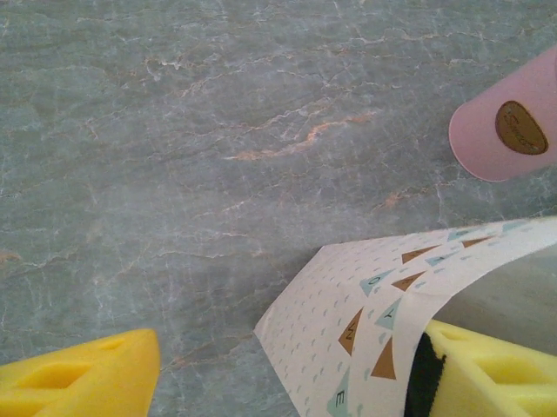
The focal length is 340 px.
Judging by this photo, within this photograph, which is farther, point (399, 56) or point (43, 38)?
point (399, 56)

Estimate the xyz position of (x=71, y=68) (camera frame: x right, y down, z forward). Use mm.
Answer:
(-206, -144, 345)

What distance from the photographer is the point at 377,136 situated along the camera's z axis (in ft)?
1.283

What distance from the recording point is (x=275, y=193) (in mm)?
358

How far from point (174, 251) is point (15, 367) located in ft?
0.867

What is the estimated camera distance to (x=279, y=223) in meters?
0.352

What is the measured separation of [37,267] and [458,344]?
0.345 meters

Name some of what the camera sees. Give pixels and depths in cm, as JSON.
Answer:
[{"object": "counter", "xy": [174, 130], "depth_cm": 35.1}]

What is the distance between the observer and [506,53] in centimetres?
44.8

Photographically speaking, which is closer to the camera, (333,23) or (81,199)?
(81,199)

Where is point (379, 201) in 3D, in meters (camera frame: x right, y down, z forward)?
(0.115, -0.009, 0.376)

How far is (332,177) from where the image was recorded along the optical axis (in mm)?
372

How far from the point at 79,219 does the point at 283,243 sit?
0.644 feet

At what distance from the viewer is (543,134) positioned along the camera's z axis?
0.305 meters

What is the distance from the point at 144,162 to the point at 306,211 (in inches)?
6.74

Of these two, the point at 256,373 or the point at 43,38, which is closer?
the point at 256,373

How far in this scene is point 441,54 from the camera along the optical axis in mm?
429

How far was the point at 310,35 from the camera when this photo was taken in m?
0.401
